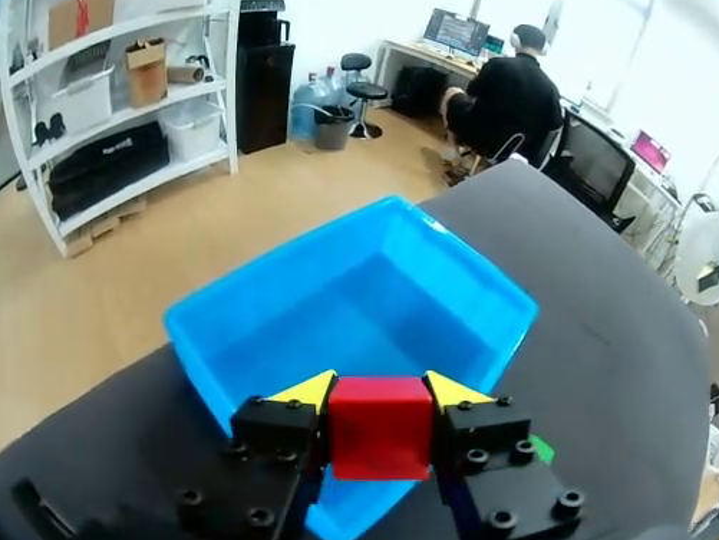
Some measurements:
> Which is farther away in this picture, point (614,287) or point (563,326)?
Point (614,287).
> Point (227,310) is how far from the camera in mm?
192 mm.
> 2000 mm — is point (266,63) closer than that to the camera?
Yes.
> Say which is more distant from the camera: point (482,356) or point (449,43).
Point (449,43).
